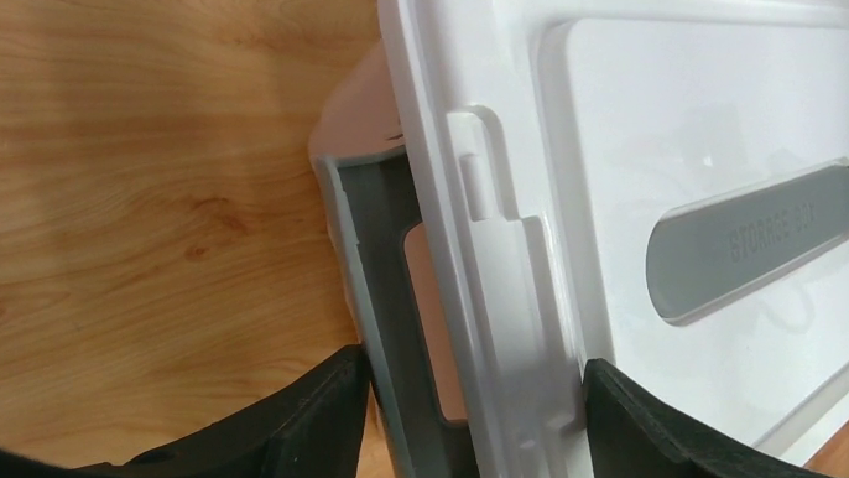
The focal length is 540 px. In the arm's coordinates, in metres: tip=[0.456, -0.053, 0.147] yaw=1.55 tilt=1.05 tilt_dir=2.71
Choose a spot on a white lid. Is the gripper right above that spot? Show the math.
White lid: at (628, 123)
Spot straight below the gripper: (475, 363)
Offset right in the image ≈ 0.035 m
Offset up in the image ≈ 0.069 m
Image right, in the arm's axes = (cos(yaw), sin(yaw)) = (cos(1.55), sin(1.55)) = (0.021, 1.000)
Image up, in the arm's axes = (-sin(yaw), cos(yaw)) = (-1.000, 0.021)
Move = offset right · image right + offset up · image up = 0.035 · (0.021, 1.000) + 0.069 · (-1.000, 0.021) = (-0.068, 0.036) m
Target = tip + move = (0.456, -0.053) + (-0.068, 0.036) = (0.388, -0.017) m
Length of the move = √((-0.068)² + 0.036²) = 0.077 m
Lined up (within 0.02 m)? 0.077 ≥ 0.02, so no
